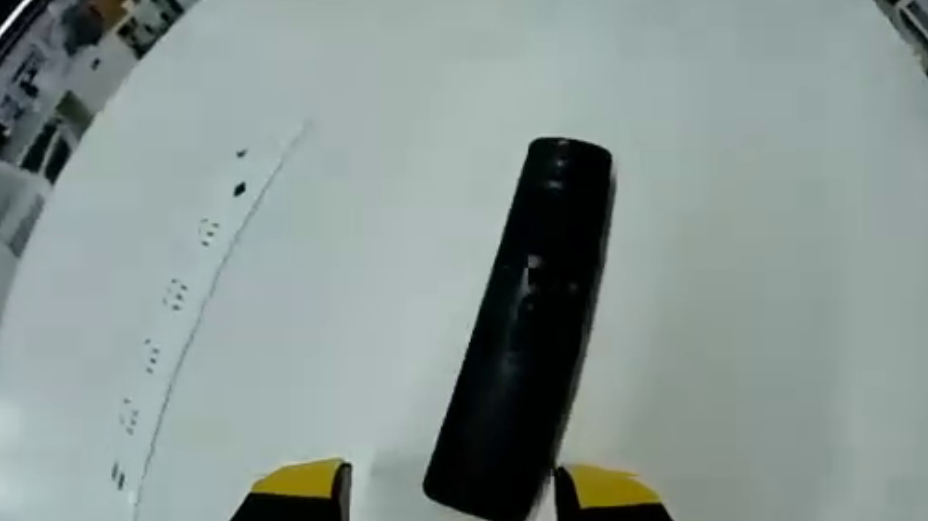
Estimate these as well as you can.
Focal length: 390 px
Question: What does the black remote measure across (inches)? Leave out the unit.
Answer: 1.6

